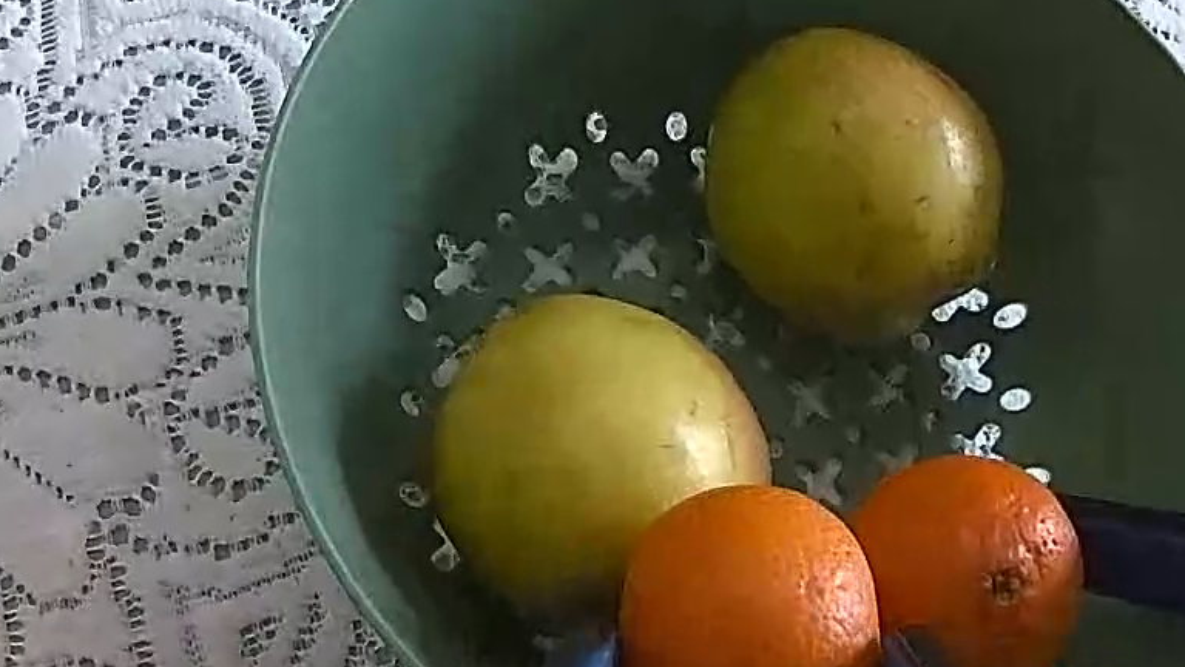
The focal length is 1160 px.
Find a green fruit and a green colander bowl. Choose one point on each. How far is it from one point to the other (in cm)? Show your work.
Green fruit: pixel (855, 189), depth ≈ 22.8 cm
Green colander bowl: pixel (496, 113), depth ≈ 24.1 cm
Gap across the image ≈ 7.9 cm
Depth gap = 24.1 - 22.8 = 1.3 cm
Distance = √(gap across the image² + depth gap²) = √(7.9² + 1.3²) = 8.0 cm
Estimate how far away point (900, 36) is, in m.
0.253
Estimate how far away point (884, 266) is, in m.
0.233
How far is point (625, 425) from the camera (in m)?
0.188
